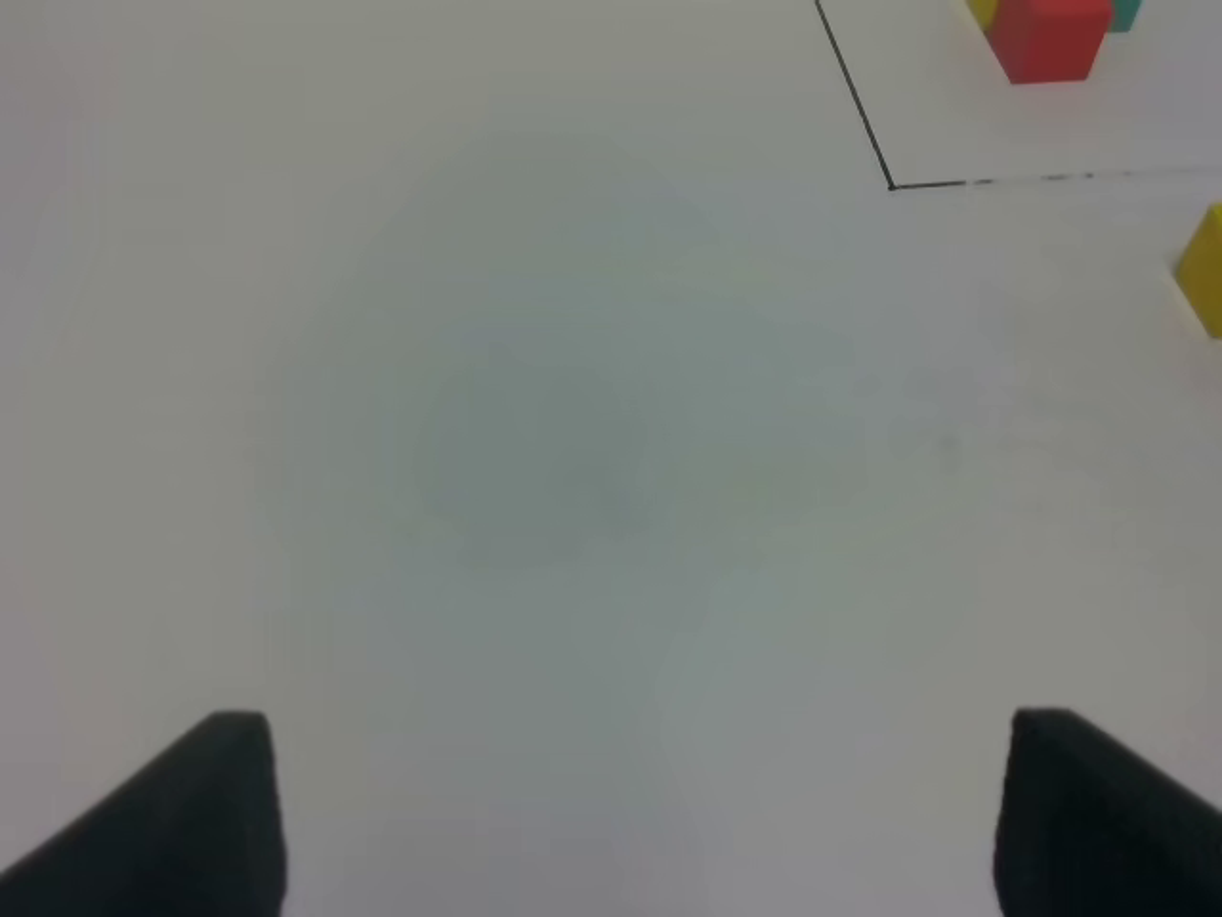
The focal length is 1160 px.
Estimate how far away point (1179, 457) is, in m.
0.44
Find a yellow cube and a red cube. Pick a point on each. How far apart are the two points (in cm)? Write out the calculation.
Yellow cube: at (1198, 276), depth ≈ 49.6 cm
Red cube: at (1045, 39), depth ≈ 57.5 cm
Difference in the image plane ≈ 13.3 cm
Depth difference = 57.5 - 49.6 = 7.9 cm
Distance = √(difference in the image plane² + depth difference²) = √(13.3² + 7.9²) = 15.5 cm
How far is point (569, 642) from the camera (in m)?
0.39
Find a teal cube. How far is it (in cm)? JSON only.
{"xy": [1117, 27], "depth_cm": 62.3}
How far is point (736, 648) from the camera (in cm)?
39.0
